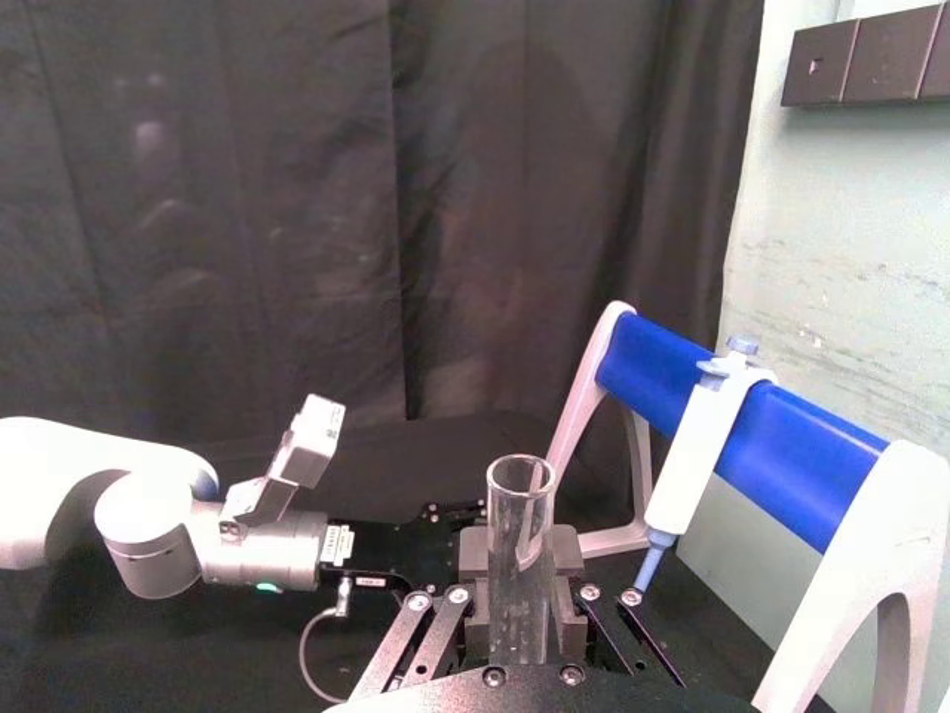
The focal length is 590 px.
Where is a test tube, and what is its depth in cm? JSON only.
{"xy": [520, 479], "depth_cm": 14.2}
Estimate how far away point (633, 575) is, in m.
0.597
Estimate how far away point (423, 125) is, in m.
0.753
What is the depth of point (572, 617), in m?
0.129
